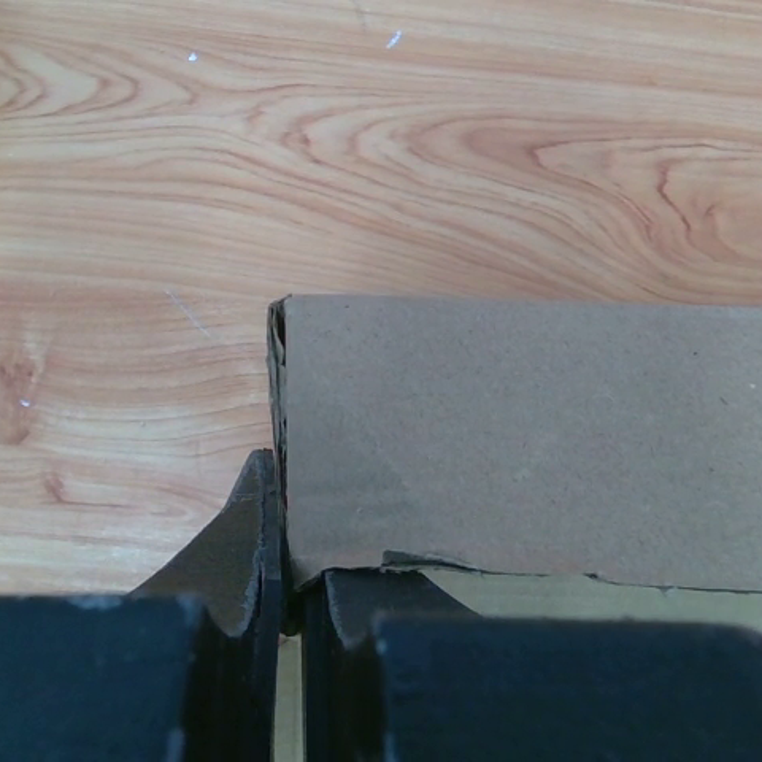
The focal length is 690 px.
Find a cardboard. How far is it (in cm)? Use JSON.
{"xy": [710, 448], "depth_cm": 10.8}
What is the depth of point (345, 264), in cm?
20.5
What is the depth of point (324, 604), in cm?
7.4
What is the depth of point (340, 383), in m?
0.106
